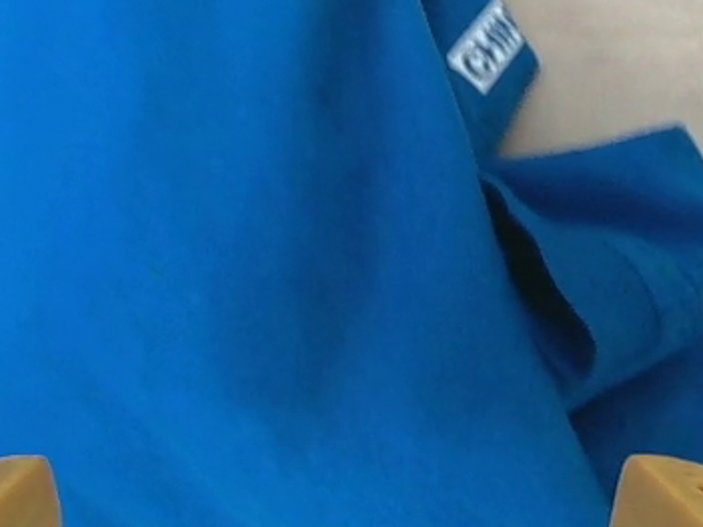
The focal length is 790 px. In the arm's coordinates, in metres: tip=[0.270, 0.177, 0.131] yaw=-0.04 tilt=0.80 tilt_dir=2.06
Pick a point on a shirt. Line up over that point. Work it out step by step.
Shirt: at (195, 235)
Where the gripper would land: (485, 449)
Error right in the image ~ -0.055 m
Error up in the image ~ 0.041 m
Image right, in the arm's axes = (cos(yaw), sin(yaw)) = (cos(-0.04), sin(-0.04)) = (0.999, -0.040)
Image up, in the arm's axes = (-sin(yaw), cos(yaw)) = (0.040, 0.999)
Move = error right * image right + error up * image up = -0.055 * (0.999, -0.040) + 0.041 * (0.040, 0.999) = (-0.053, 0.043) m
Goal = tip + move = (0.270, 0.177) + (-0.053, 0.043) = (0.217, 0.220) m
Distance to move = sqrt((-0.053)**2 + 0.043**2) = 0.068 m
Lined up already (within 0.02 m)? 0.068 >= 0.02, so no
